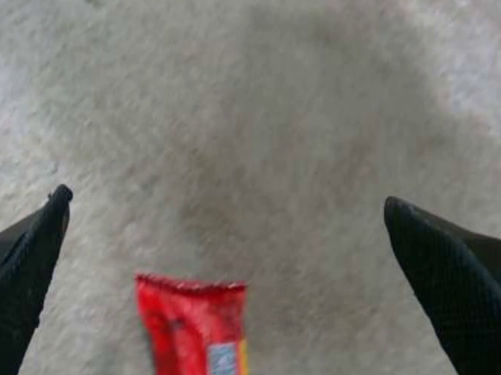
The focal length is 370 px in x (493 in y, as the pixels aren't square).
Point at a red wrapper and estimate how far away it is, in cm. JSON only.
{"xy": [191, 317], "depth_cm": 16.8}
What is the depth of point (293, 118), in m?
0.25
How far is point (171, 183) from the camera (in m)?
0.21
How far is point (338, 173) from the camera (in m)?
0.24
